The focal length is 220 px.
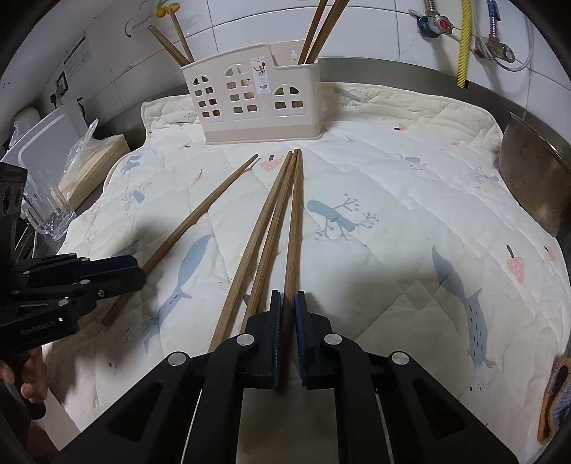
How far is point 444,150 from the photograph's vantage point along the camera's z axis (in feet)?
0.765

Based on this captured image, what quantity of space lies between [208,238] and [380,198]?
15.1cm

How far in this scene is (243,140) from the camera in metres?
0.297

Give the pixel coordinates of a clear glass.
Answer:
(46, 203)

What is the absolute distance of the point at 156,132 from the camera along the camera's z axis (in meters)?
0.386

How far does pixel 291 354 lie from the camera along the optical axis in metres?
0.106

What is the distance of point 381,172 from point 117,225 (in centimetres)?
31.4

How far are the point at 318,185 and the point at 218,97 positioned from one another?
20.2 centimetres

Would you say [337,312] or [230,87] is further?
[230,87]

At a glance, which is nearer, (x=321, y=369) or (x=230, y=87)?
(x=321, y=369)

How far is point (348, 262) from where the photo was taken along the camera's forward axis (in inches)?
5.52

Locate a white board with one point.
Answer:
[46,143]

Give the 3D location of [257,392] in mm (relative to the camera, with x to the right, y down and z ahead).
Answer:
(-14, 77, 93)

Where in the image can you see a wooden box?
(95,160)

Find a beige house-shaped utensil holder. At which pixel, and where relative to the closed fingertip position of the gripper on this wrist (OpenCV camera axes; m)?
[257,100], offset (-0.037, -0.223, 0.113)

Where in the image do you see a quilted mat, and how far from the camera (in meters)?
(393,215), 0.163 meters

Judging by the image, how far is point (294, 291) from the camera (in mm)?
131

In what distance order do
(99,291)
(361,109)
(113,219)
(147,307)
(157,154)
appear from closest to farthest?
(99,291) < (147,307) < (113,219) < (361,109) < (157,154)

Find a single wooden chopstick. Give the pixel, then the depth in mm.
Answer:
(199, 215), 197 mm

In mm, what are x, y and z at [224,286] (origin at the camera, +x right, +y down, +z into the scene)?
(-40, 29, 142)

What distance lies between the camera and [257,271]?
0.467 ft

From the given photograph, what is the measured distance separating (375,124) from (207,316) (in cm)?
34.6

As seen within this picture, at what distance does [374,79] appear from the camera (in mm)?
267
